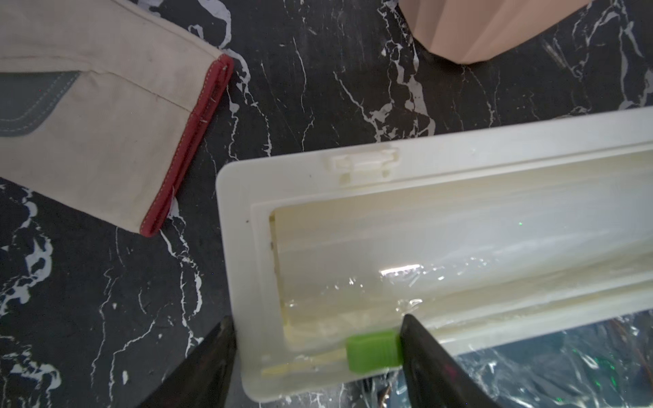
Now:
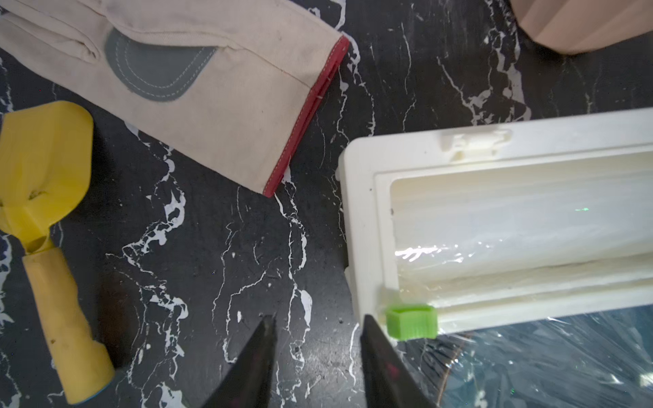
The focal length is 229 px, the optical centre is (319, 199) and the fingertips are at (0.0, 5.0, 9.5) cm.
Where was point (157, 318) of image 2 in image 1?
[22, 391]
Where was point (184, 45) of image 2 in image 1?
[36, 71]
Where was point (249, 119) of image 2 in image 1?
[120, 151]
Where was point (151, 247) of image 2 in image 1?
[10, 307]
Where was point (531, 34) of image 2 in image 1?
[425, 45]
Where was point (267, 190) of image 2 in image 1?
[144, 230]
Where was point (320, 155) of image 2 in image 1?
[211, 184]
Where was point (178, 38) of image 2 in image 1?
[26, 64]
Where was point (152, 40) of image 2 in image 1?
out of view
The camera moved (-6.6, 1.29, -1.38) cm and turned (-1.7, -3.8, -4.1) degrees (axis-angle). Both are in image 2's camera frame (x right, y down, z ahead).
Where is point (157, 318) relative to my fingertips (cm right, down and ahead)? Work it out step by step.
Same point in image 1: (22, 391)
Lens distortion: small
Corrected for the turn = (22, 391) rotated by (1.7, 3.8, 4.1) degrees = (54, 347)
Shift in x = 54 - 157 = -103 px
Pixels from centre = 54 - 319 = -265 px
Depth = (focal length × move right - pixels from centre × move ahead) / shift = (229 × (-6.6) - (-265) × (-1.38)) / (-103) = (-1511.4 - 365.7) / (-103) = -1877.1 / (-103) = 18.2 cm
Right of the camera ≈ -12.8 cm
Down from the camera ≈ 8.9 cm
From the fingertips = (right, down, depth) - fingertips = (-12.8, 8.9, 18.2) - (0.0, 5.0, 9.5) = (-12.8, 3.9, 8.7) cm
Between the fingers? no
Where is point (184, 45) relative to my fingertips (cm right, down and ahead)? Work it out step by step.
Same point in image 1: (36, 71)
Lens distortion: small
Corrected for the turn = (36, 71) rotated by (1.7, 3.8, 4.1) degrees = (76, 53)
Shift in x = 76 - 184 = -108 px
Pixels from centre = 76 - 319 = -243 px
Depth = (focal length × move right - pixels from centre × move ahead) / shift = (229 × (-6.6) - (-243) × (-1.38)) / (-108) = (-1511.4 - 335.34) / (-108) = -1846.74 / (-108) = 17.1 cm
Right of the camera ≈ -10.2 cm
Down from the camera ≈ -10.9 cm
From the fingertips = (right, down, depth) - fingertips = (-10.2, -10.9, 17.1) - (0.0, 5.0, 9.5) = (-10.2, -15.9, 7.6) cm
Between the fingers? no
